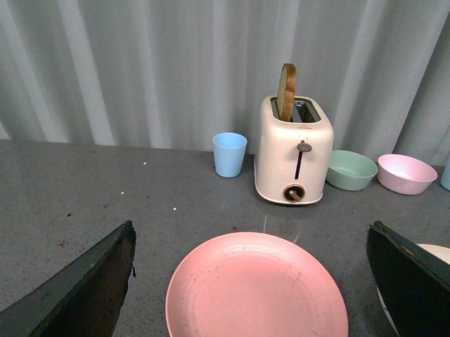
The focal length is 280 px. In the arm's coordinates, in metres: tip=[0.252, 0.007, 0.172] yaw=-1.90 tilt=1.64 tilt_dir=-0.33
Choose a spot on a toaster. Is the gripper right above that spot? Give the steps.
Toaster: pixel (294, 158)
Where the gripper would land: below the image
Gap right in the image ~ 0.119 m
Gap up in the image ~ 0.377 m
Image right, in the arm's axes = (cos(yaw), sin(yaw)) = (cos(-1.90), sin(-1.90)) = (-0.323, -0.946)
Image up, in the arm's axes = (-sin(yaw), cos(yaw)) = (0.946, -0.323)
Move = gap right * image right + gap up * image up = 0.119 * (-0.323, -0.946) + 0.377 * (0.946, -0.323) = (0.318, -0.234) m
Goal = tip + move = (0.252, 0.007) + (0.318, -0.234) = (0.570, -0.227) m
Length of the move = sqrt(0.318**2 + (-0.234)**2) = 0.395 m
Lined up (within 0.02 m)? 0.395 >= 0.02, so no
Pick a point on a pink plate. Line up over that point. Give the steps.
Pink plate: pixel (256, 288)
Where the gripper would land: below the image
Gap right in the image ~ 0.044 m
Gap up in the image ~ 0.207 m
Image right, in the arm's axes = (cos(yaw), sin(yaw)) = (cos(-1.90), sin(-1.90)) = (-0.323, -0.946)
Image up, in the arm's axes = (-sin(yaw), cos(yaw)) = (0.946, -0.323)
Move = gap right * image right + gap up * image up = 0.044 * (-0.323, -0.946) + 0.207 * (0.946, -0.323) = (0.182, -0.108) m
Goal = tip + move = (0.252, 0.007) + (0.182, -0.108) = (0.434, -0.101) m
Length of the move = sqrt(0.182**2 + (-0.108)**2) = 0.212 m
Lined up to begin with (within 0.02 m)? 0.212 >= 0.02, so no
